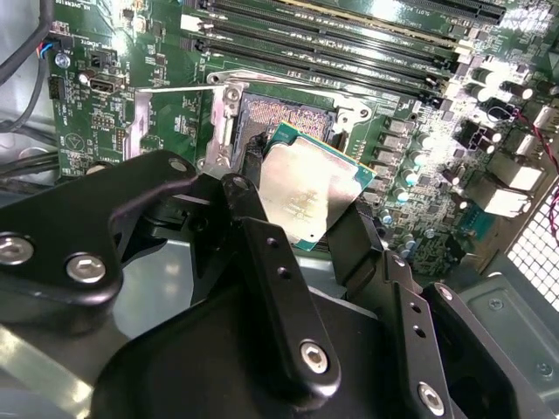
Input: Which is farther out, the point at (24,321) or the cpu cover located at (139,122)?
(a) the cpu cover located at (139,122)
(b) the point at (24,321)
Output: (a) the cpu cover located at (139,122)
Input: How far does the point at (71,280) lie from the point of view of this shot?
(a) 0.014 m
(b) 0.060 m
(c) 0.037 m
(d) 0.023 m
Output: (b) 0.060 m
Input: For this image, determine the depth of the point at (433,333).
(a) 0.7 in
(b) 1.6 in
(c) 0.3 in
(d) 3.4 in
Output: (d) 3.4 in
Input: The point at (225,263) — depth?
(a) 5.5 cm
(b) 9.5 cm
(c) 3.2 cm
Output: (b) 9.5 cm
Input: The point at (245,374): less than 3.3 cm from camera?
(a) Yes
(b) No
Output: (b) No
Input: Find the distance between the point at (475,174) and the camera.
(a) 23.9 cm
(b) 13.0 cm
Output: (a) 23.9 cm
